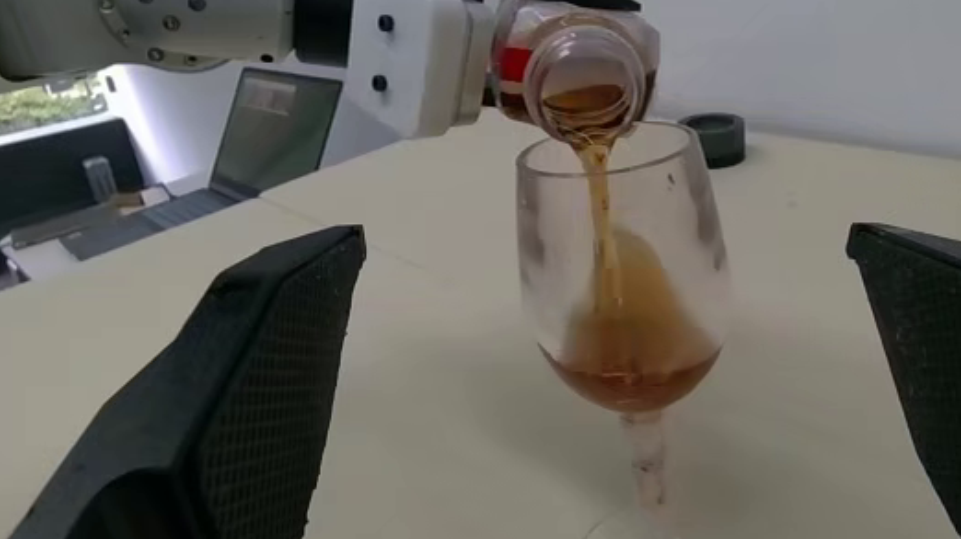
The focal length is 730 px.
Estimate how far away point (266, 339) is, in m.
0.068
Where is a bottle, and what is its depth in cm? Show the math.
Location: (573, 68)
Endpoints: (555, 137), (584, 10)
Apparent size = sqrt((584 - 555)^2 + (137 - 10)^2) = 130 px
Actual size ≈ 4.3 cm
Distance from the camera = focal length * actual size / apparent size = 730 * 4.3 / 130 = 24.1 cm
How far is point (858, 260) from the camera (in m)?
0.100
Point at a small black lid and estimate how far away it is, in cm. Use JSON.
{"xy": [720, 129], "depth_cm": 66.7}
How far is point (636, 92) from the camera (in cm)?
23.4
